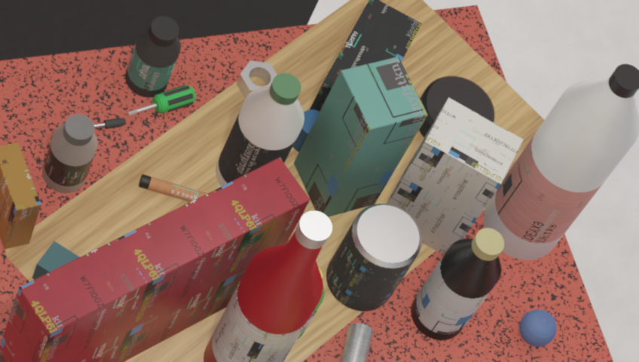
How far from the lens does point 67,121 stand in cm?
213.9

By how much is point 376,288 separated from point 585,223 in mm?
1024

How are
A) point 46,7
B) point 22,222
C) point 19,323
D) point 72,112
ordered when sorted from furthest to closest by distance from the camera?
point 46,7 > point 72,112 > point 22,222 > point 19,323

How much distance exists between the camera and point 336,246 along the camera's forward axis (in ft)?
7.431

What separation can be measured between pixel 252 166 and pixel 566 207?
33.0 cm

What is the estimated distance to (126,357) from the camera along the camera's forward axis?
2.125m

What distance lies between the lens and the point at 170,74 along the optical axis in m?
2.275

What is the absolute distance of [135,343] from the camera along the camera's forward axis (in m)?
2.103

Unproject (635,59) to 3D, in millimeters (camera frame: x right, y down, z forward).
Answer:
(495, -189, 3327)

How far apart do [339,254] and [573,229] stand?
1.010 meters

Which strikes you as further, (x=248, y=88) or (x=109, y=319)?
(x=248, y=88)

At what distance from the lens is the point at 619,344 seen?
10.050ft

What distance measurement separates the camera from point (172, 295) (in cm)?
204.3

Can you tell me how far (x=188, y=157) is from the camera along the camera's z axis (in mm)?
2271

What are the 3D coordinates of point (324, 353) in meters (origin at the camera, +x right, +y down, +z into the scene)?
(0.005, 0.178, 2.199)

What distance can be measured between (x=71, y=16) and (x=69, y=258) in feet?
2.395

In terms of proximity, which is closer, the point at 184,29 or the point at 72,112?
the point at 72,112
